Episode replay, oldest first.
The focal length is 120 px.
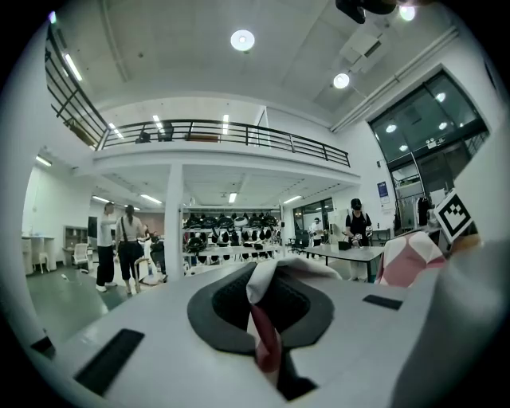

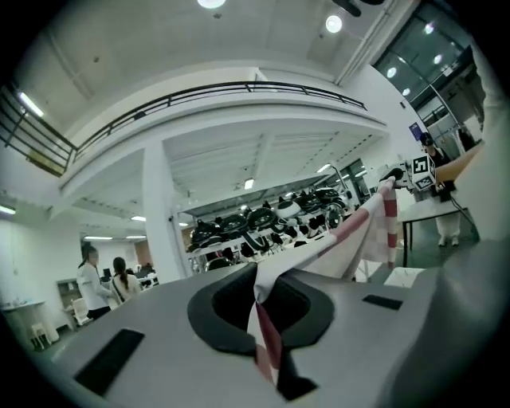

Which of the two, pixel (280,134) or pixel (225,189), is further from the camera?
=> pixel (225,189)
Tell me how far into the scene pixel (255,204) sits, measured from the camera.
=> 1.76 m
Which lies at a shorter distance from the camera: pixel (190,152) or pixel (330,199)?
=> pixel (330,199)
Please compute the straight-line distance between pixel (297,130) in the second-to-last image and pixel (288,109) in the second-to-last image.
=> 0.82 m
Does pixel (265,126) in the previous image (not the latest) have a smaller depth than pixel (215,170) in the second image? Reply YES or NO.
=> NO
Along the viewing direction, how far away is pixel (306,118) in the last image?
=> 1.38 m
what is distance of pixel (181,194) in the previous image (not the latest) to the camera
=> 1.98 m
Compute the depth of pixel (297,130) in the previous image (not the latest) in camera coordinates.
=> 3.45 m
